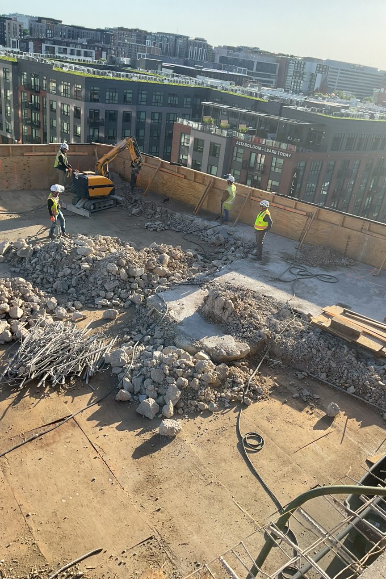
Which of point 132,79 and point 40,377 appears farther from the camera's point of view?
point 132,79

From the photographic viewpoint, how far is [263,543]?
7.11 m

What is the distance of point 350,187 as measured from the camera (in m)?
50.7

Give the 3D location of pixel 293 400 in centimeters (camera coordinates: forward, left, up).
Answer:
(1011, -218, -241)

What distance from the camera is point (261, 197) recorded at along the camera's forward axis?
17.9 metres

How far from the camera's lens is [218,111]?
50.5m

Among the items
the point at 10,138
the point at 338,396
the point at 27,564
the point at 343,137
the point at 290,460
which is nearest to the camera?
the point at 27,564

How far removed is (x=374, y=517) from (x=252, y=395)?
14.2ft

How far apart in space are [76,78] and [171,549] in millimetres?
49125

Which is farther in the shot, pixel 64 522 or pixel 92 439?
pixel 92 439

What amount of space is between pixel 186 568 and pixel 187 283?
25.3 feet

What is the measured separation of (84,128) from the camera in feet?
159

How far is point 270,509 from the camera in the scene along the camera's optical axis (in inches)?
303

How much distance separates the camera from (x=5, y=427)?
8.75m

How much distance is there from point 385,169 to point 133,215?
44.7m

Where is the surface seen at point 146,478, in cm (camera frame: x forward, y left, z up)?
(800, 80, -325)

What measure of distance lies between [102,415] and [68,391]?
1082 mm

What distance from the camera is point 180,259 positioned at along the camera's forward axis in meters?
14.7

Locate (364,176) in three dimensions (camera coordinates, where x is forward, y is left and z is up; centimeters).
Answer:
(5178, -1907, 1256)

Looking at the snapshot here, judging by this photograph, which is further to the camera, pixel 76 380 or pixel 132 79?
pixel 132 79

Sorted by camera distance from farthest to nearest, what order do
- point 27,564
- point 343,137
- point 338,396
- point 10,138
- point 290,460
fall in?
point 10,138
point 343,137
point 338,396
point 290,460
point 27,564

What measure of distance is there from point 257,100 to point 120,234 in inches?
1623

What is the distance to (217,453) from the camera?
339 inches
